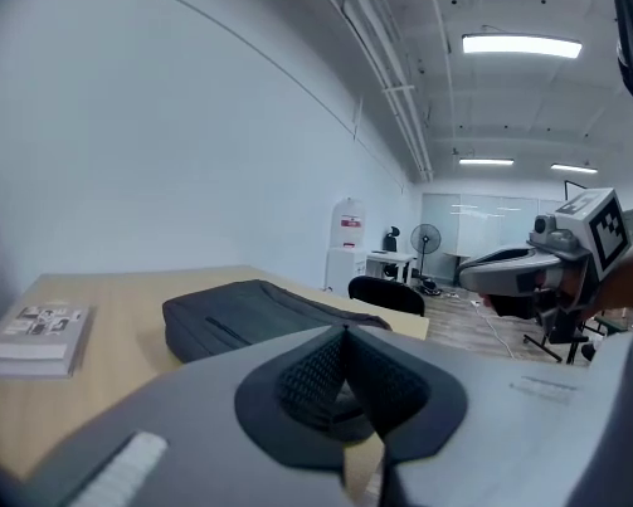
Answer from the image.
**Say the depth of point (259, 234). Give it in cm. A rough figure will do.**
111 cm

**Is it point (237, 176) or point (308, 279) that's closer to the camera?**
point (237, 176)

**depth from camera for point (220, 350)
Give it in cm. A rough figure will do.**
26 cm

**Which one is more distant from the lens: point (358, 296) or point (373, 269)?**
point (373, 269)

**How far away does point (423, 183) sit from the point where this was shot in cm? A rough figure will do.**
383 cm

